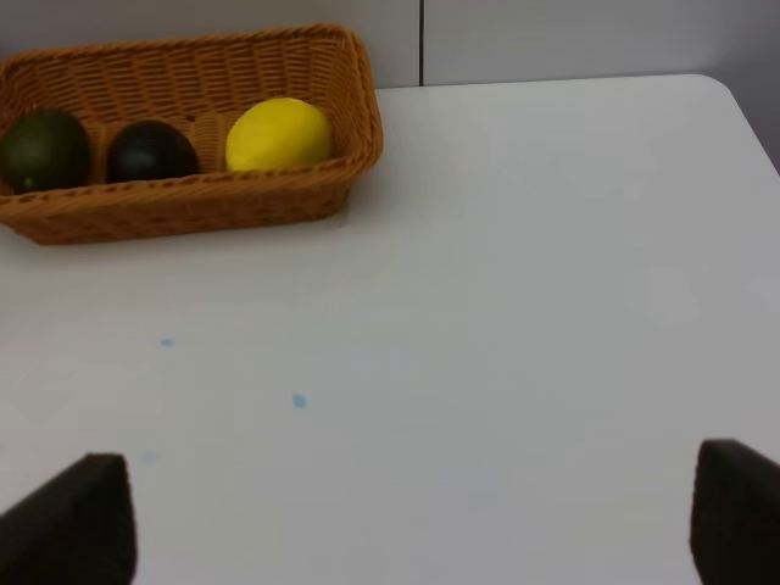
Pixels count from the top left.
Q: Interpolating halfway from the dark green round fruit seen at (150,151) toward the lemon, is the new point to the right or left of where you started?
A: right
Q: Which of the dark green round fruit seen at (150,151) or the lemon would a right-to-left scan of the image pass over second?
A: the dark green round fruit
